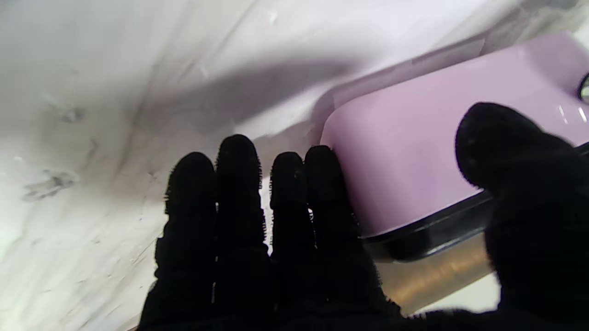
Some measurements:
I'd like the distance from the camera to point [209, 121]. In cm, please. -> 11.0 centimeters
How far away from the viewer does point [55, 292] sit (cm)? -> 18.6 centimeters
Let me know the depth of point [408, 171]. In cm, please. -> 10.8 centimeters
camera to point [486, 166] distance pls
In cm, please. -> 7.6 centimeters
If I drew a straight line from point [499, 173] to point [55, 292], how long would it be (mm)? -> 281 millimeters
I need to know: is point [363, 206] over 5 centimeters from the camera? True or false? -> True
